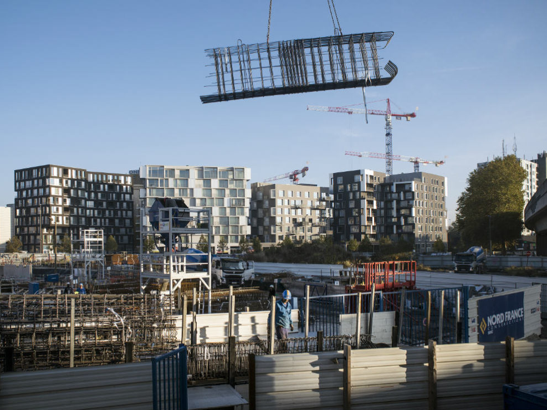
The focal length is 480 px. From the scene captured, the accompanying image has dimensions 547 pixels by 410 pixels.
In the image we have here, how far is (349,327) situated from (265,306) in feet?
30.7

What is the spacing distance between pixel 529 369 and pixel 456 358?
1.71 m

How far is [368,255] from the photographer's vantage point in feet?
211

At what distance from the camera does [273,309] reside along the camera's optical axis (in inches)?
427

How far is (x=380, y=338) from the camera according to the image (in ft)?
49.9

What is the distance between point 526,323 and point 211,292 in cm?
1469

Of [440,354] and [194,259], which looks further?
[194,259]

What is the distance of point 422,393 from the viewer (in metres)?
8.79

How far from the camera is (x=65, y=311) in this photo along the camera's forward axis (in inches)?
548

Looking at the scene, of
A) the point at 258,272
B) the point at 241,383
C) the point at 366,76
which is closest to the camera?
the point at 241,383

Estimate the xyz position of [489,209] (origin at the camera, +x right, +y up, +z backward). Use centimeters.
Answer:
(2828, -62, -6250)

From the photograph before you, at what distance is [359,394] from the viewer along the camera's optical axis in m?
8.46

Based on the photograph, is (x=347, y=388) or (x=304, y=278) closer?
(x=347, y=388)

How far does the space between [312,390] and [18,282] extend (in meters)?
32.9

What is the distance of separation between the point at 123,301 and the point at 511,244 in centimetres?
6404

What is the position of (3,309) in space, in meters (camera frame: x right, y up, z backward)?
(-8.27, -3.20, -14.51)

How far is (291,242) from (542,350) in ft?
205

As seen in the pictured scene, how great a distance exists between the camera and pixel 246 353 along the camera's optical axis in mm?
11253

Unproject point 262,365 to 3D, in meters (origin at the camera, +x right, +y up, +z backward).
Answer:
(-0.19, -2.74, -8.12)

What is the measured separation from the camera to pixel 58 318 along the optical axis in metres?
12.8

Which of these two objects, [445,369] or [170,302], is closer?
[445,369]

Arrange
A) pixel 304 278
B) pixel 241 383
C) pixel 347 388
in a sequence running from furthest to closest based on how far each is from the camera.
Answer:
pixel 304 278 > pixel 241 383 > pixel 347 388

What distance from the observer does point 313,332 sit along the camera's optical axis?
16058 millimetres
